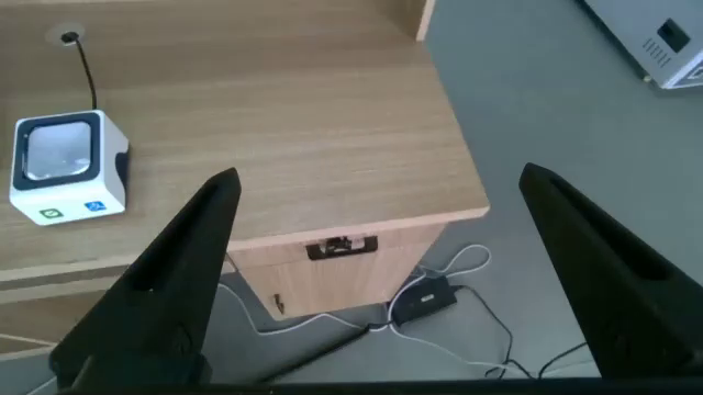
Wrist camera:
distance the point at 231,162 and the scanner near 66,164
Answer in cm. A rough figure will do. Answer: Around 17 cm
Find the distance between the scanner near 66,164 and the camera. Answer in cm. A rough figure will do. Answer: Around 38 cm
What is the direct line distance between the point at 535,246 and the point at 155,224 (cm)? A rough figure will do. Answer: Around 115 cm
In three-dimensional space, how far apart are the point at 79,168 and the point at 38,175 (cm)? A rough figure will do. Answer: Around 4 cm
Is the point at 155,224 farther from the camera than the point at 535,246, or is it the other way around? Answer: The point at 535,246
